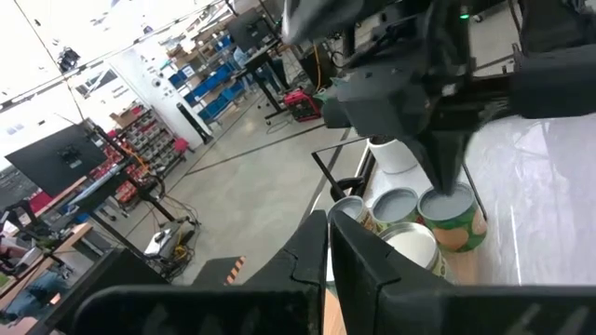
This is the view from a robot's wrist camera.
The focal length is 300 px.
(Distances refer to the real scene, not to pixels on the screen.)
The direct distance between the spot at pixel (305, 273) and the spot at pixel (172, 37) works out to 630.2 cm.
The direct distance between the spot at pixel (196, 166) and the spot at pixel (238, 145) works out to 95.9 cm.
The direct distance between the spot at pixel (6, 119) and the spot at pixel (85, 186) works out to 216.1 cm.
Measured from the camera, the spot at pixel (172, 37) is 540.4 cm away.
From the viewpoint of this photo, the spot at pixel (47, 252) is 224.7 cm away.
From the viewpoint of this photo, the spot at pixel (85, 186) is 292.2 cm away.
